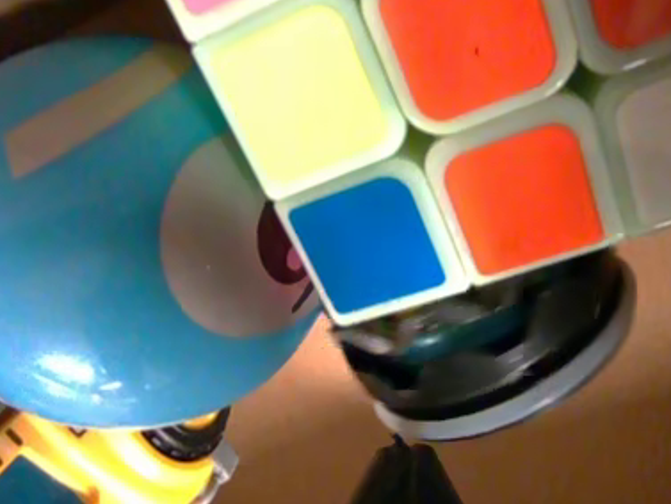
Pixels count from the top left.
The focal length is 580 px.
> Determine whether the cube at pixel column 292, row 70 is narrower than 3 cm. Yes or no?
yes
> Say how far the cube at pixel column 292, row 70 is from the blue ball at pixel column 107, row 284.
3 cm
